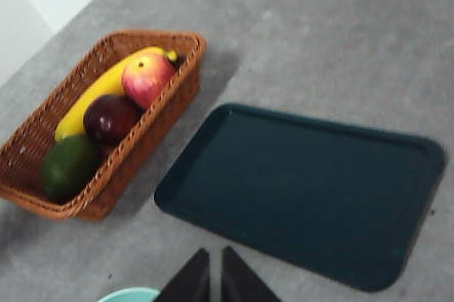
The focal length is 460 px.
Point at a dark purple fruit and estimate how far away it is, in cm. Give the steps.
Location: (110, 119)
Opposite edges: (92, 139), (126, 97)
Size in the image = √((126 - 92)² + (139 - 97)²) = 54 px
True size ≈ 6.6 cm
Depth = focal length · true size / size in the image = 460 · 6.6 / 54 = 56.2 cm
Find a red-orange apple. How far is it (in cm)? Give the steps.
Location: (148, 77)
Opposite edges: (129, 96), (163, 56)
Size in the image = √((163 - 129)² + (96 - 56)²) = 52 px
True size ≈ 6.7 cm
Depth = focal length · true size / size in the image = 460 · 6.7 / 52 = 59.3 cm
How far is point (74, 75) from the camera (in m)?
0.64
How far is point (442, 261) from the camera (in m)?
0.37
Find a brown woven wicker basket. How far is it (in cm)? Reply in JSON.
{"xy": [145, 141], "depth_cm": 54.2}
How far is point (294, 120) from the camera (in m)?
0.51
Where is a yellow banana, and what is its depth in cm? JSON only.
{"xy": [96, 95], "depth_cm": 60.0}
